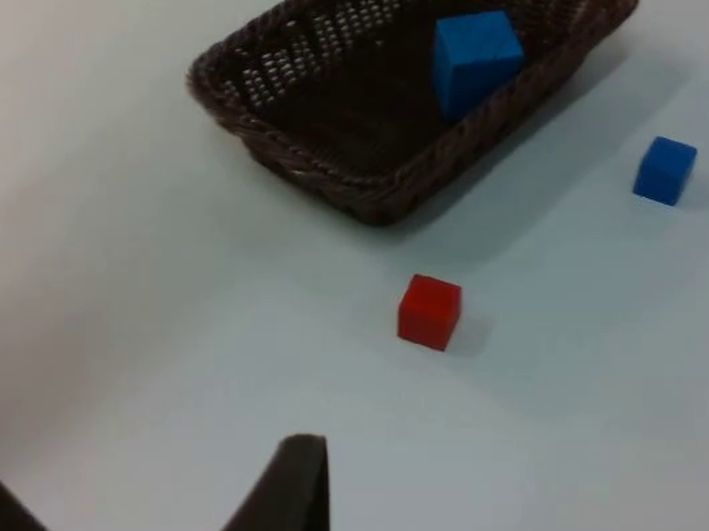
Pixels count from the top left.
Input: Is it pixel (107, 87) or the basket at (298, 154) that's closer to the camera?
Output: The nearer one is the basket at (298, 154).
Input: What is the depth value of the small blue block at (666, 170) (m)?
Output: That's 0.522 m.
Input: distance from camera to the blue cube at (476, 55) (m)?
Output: Approximately 0.548 m.
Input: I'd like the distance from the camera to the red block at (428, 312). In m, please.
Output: It's 0.456 m away.
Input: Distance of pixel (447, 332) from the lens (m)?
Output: Approximately 0.462 m.
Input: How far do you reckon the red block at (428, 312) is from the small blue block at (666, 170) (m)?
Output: About 0.192 m.
